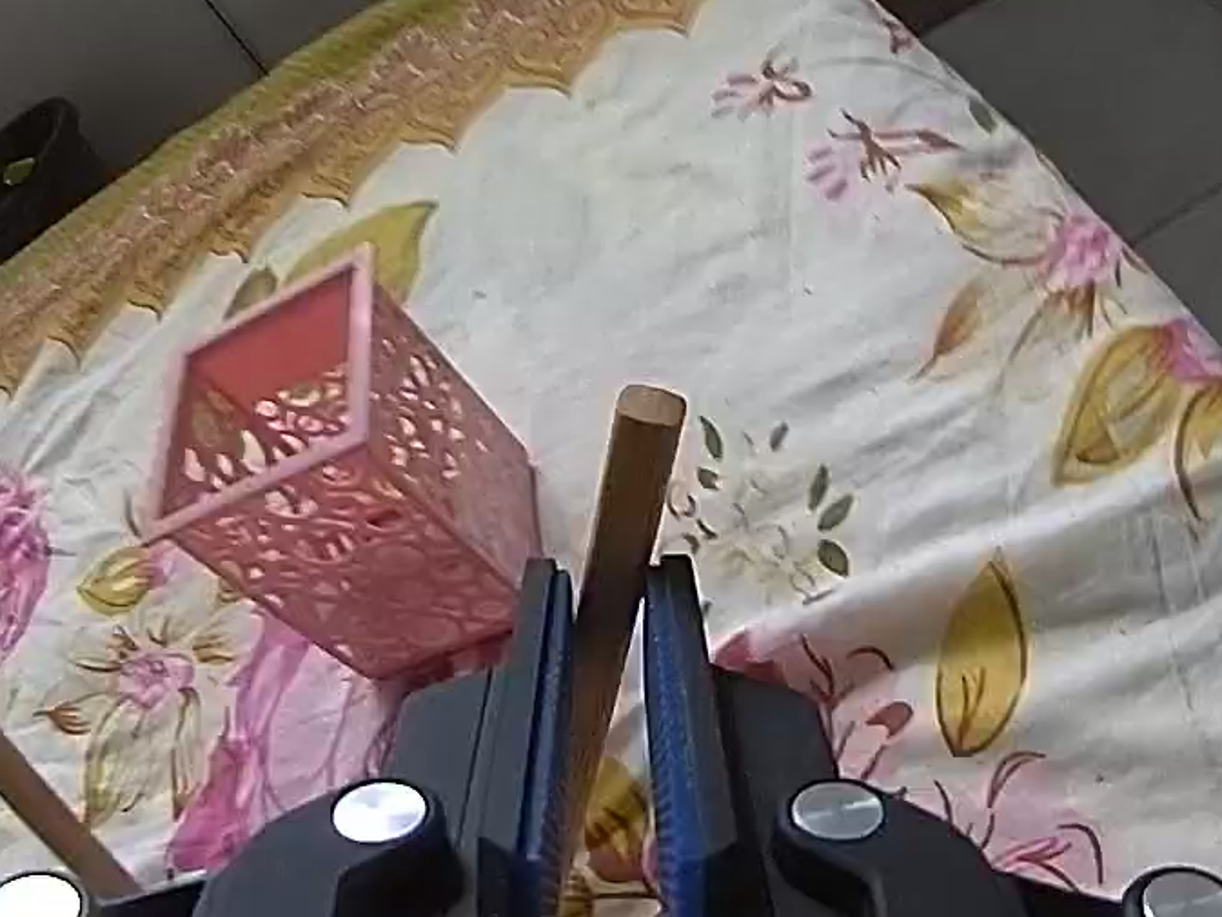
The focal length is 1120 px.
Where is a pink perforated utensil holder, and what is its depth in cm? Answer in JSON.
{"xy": [340, 480], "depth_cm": 27.9}
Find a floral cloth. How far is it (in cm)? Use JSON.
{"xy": [986, 503], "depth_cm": 28.4}
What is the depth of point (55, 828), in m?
0.146
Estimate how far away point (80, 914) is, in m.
0.066
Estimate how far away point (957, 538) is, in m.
0.282
